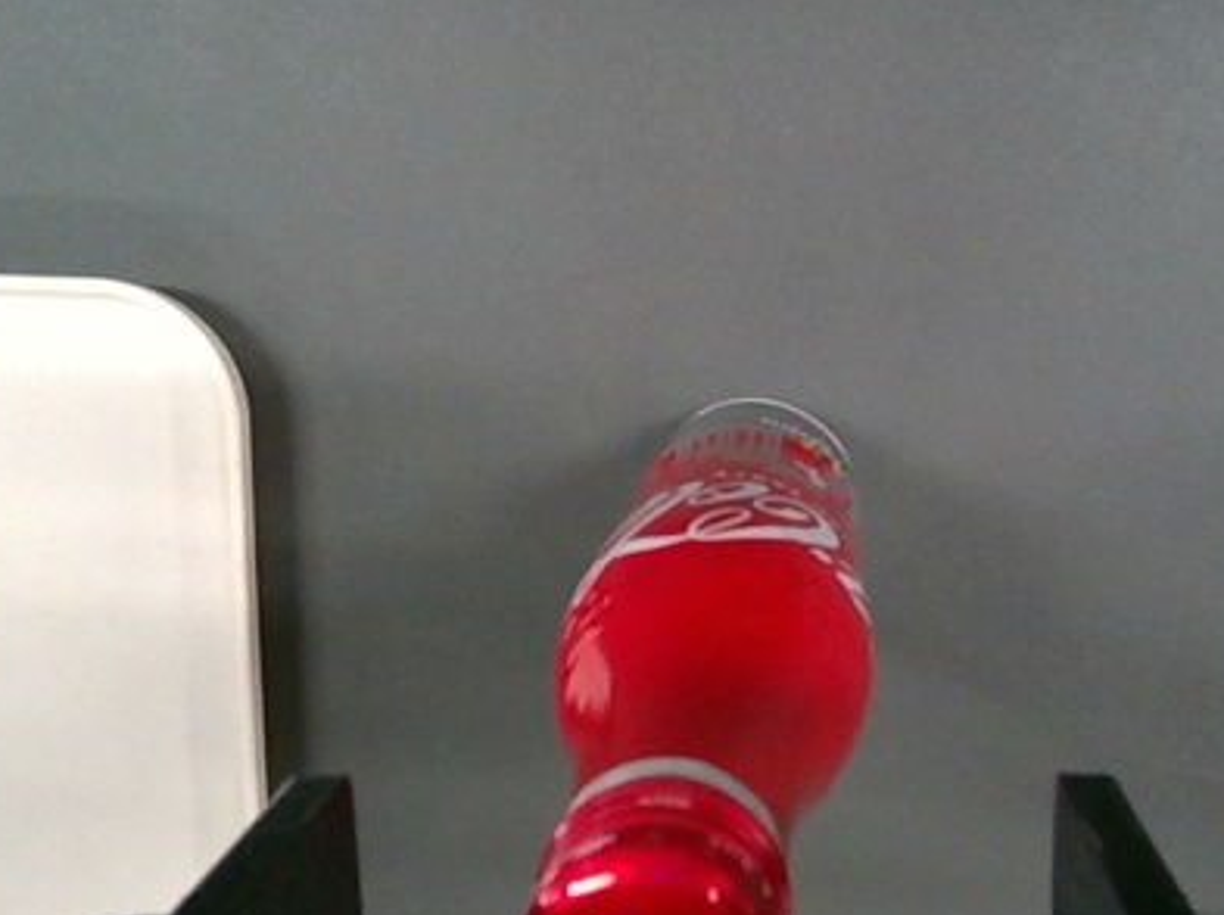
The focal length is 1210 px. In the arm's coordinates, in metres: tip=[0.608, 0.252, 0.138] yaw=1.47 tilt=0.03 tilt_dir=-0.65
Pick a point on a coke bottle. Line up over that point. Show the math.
Coke bottle: at (692, 785)
Spot straight below the gripper: (692, 799)
Error right in the picture ≈ 0.002 m
Error up in the picture ≈ 0.011 m
Picture right, in the arm's axes = (cos(yaw), sin(yaw)) = (cos(1.47), sin(1.47)) = (0.101, 0.995)
Picture up, in the arm's axes = (-sin(yaw), cos(yaw)) = (-0.995, 0.101)
Move = error right * picture right + error up * picture up = 0.002 * (0.101, 0.995) + 0.011 * (-0.995, 0.101) = (-0.011, 0.003) m
New position = tip + move = (0.608, 0.252) + (-0.011, 0.003) = (0.597, 0.255) m
Distance to move = sqrt((-0.011)^2 + 0.003^2) = 0.011 m
Lined up already (within 0.02 m)? 0.011 < 0.02, so yes
